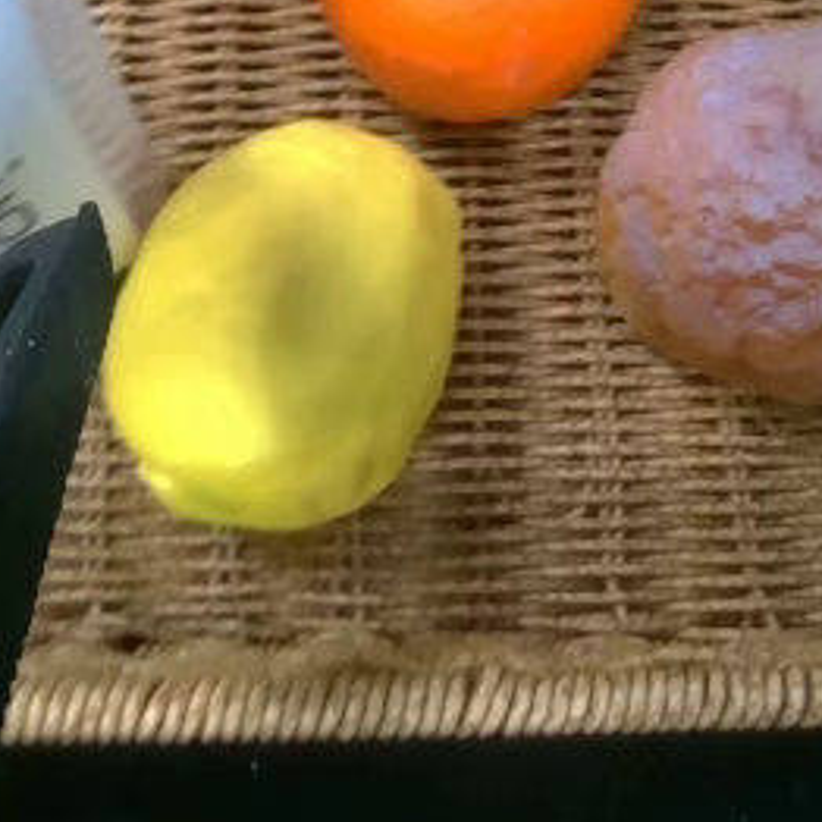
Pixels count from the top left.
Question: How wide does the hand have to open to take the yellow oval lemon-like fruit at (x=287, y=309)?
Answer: 2.3 inches.

